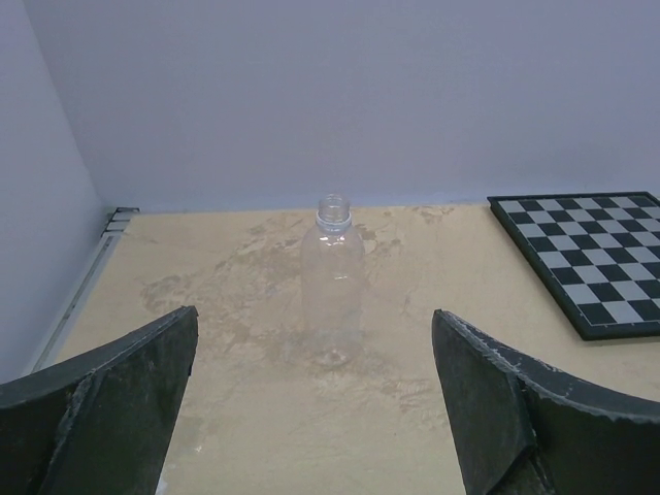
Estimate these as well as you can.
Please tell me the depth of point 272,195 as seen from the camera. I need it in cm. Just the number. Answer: 73.2
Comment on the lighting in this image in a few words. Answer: Dim, soft and slightly bluish.
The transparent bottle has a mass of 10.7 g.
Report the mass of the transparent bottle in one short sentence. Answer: The transparent bottle has a mass of 10.7 g.
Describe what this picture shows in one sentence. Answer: A clear, uncapped bottle stands on a mottled beige surface between two dark gripper fingers, with a black-and-white checkered board to the right and a plain pale wall behind.
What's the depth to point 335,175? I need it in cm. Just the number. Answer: 72.1
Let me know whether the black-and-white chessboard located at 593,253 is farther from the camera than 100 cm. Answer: no
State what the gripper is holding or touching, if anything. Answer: The gripper is open and doesn't appear to be holding anything.
